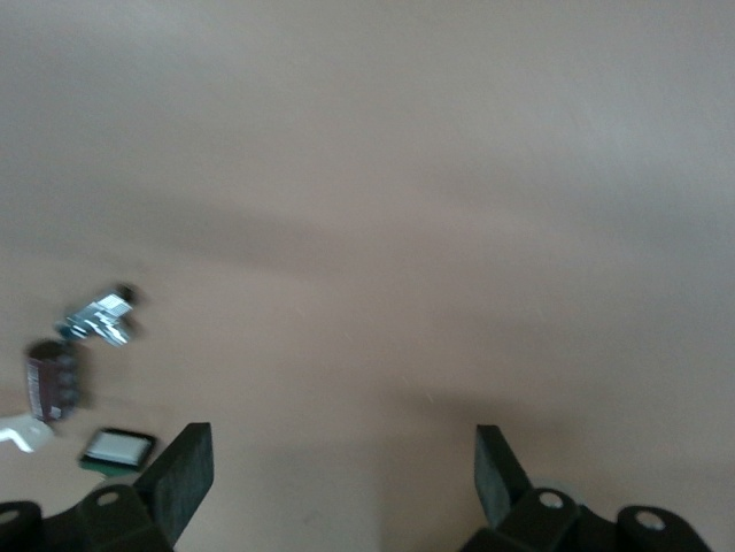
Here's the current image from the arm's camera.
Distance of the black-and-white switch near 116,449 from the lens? 37.2 cm
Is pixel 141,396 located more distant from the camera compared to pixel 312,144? Yes
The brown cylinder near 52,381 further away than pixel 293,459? No
